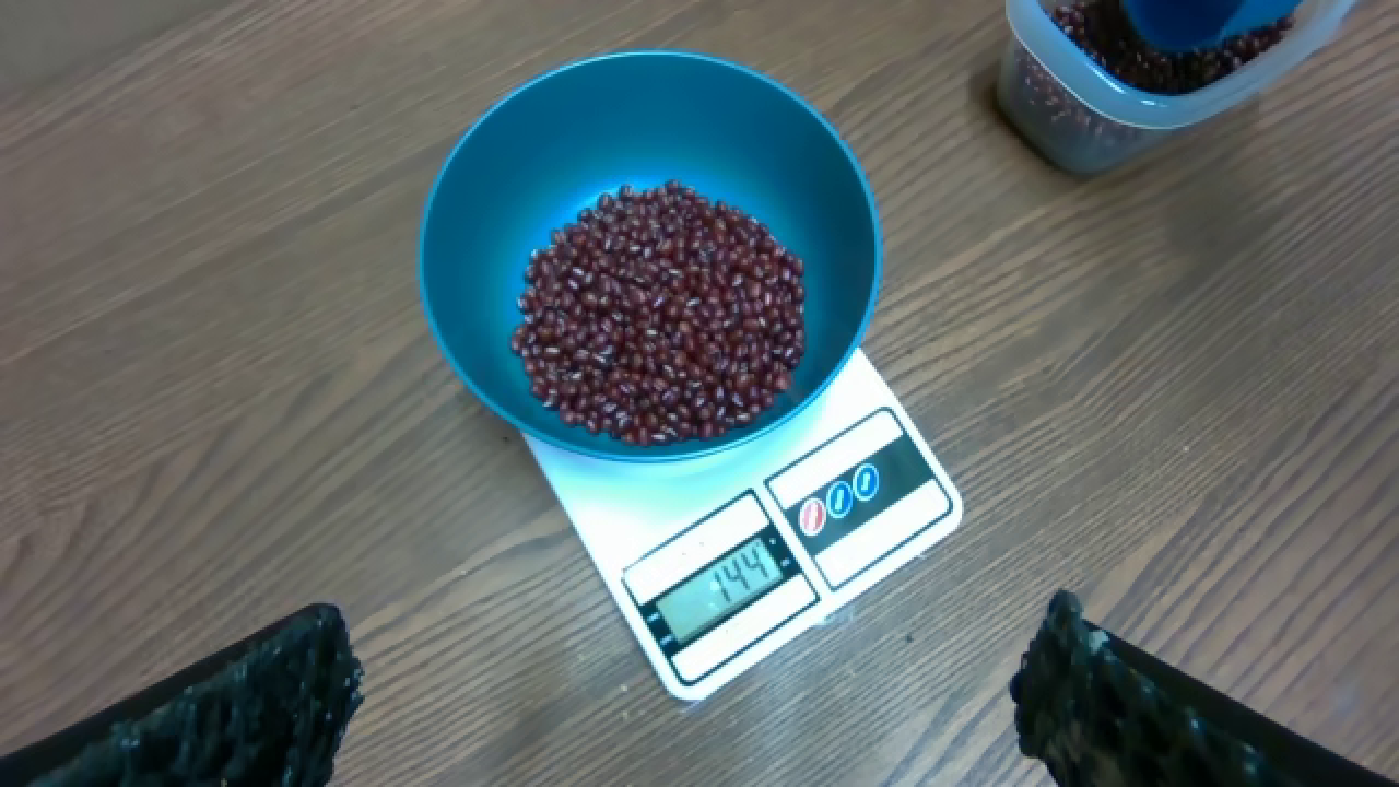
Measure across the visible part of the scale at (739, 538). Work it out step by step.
True size ~ 15.3 cm
Endpoints: (602, 576), (896, 403)
Size in the image = sqrt((896 - 602)**2 + (576 - 403)**2) = 341 px
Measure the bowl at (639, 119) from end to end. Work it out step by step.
True size ~ 16.8 cm
Endpoints: (420, 255), (879, 255)
Size in the image = 879 - 420 = 459 px
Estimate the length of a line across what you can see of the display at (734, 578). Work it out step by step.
True size ~ 5.2 cm
Endpoints: (668, 623), (770, 555)
Size in the image = sqrt((770 - 668)**2 + (623 - 555)**2) = 123 px
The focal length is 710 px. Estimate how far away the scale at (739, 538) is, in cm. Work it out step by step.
Distance from the camera = focal length * true size / size in the image = 710 * 15.3 / 341 = 31.9 cm
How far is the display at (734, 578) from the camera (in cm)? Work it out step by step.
Distance from the camera = focal length * true size / size in the image = 710 * 5.2 / 123 = 30.0 cm
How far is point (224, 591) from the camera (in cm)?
31.7
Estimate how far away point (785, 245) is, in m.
0.319
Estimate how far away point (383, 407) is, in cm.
34.6
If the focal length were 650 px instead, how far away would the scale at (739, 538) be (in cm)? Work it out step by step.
Distance from the camera = focal length * true size / size in the image = 650 * 15.3 / 341 = 29.2 cm
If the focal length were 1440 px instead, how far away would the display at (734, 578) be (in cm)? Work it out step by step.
Distance from the camera = focal length * true size / size in the image = 1440 * 5.2 / 123 = 60.9 cm
